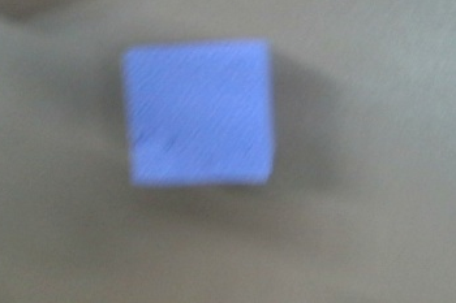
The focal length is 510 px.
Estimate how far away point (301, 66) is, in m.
0.27
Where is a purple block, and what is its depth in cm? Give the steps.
Position in the image: (198, 113)
Edge pixels: (126, 115), (272, 111)
Span in the image = √((272 − 126)² + (115 − 111)²) = 146 px
True span ≈ 6.3 cm
Depth = focal length × true span ÷ span in the image = 510 × 6.3 ÷ 146 = 22.0 cm
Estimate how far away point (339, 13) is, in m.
0.26
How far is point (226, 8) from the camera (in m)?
0.27
